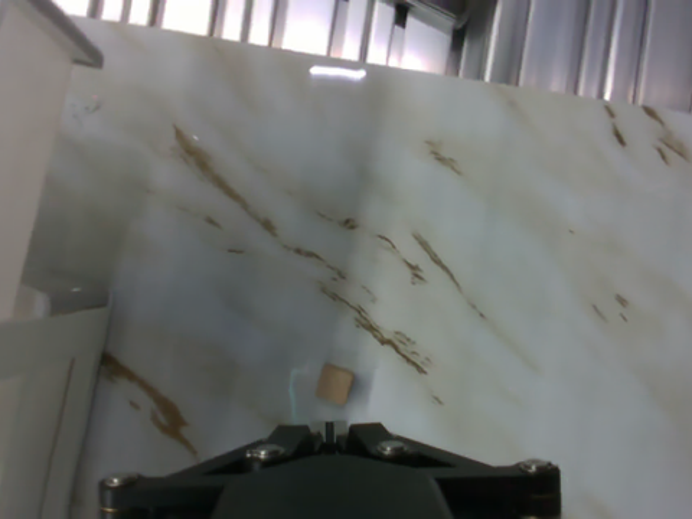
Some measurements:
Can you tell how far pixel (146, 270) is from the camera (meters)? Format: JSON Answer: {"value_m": 0.427}
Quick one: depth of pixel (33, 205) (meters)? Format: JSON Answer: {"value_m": 0.317}
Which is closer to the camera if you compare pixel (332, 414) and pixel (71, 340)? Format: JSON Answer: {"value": "pixel (71, 340)"}
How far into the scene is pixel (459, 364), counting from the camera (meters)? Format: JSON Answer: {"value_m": 0.428}
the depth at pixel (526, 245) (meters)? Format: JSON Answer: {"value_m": 0.430}
